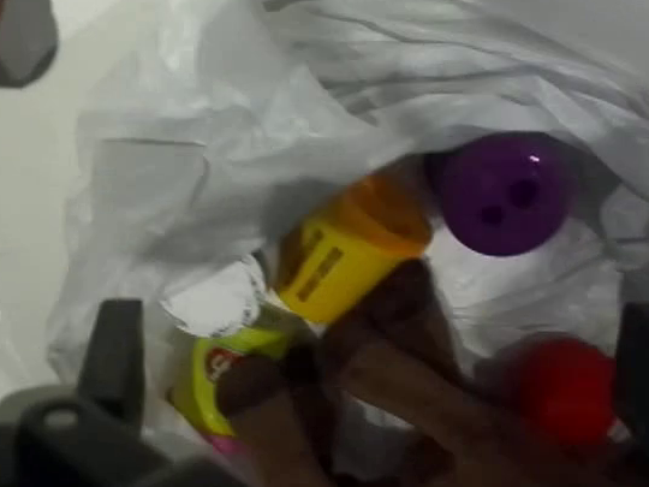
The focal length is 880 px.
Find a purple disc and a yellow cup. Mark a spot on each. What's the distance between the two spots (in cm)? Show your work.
Purple disc: at (498, 178), depth ≈ 30.9 cm
Yellow cup: at (364, 232), depth ≈ 33.2 cm
Gap in the image plane ≈ 4.7 cm
Depth gap = 33.2 − 30.9 = 2.3 cm
Total distance = √(gap in the image plane² + depth gap²) = √(4.7² + 2.3²) = 5.2 cm
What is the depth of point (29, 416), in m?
0.114
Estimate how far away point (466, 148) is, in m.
0.318
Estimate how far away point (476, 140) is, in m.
0.317
